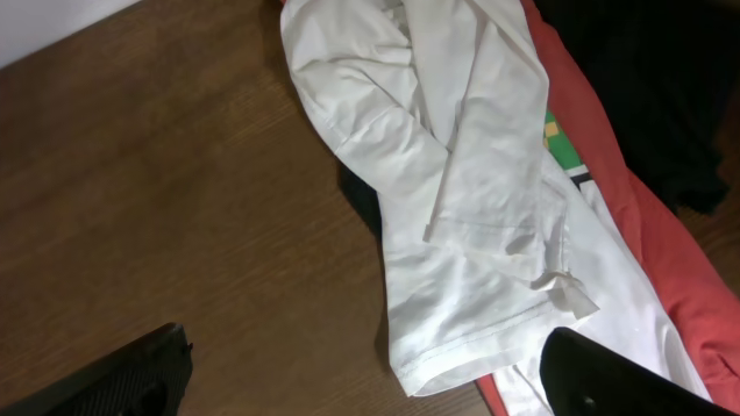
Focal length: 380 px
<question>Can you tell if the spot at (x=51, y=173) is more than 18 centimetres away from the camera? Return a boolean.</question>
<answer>true</answer>
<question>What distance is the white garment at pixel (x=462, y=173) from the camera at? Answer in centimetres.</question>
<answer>Estimated at 26.5 centimetres.</answer>
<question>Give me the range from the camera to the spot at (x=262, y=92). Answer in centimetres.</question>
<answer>30.6 centimetres from the camera.</answer>
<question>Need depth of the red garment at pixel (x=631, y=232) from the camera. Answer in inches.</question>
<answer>It's 10.8 inches away.</answer>
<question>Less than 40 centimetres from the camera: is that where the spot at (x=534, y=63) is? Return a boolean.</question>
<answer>true</answer>
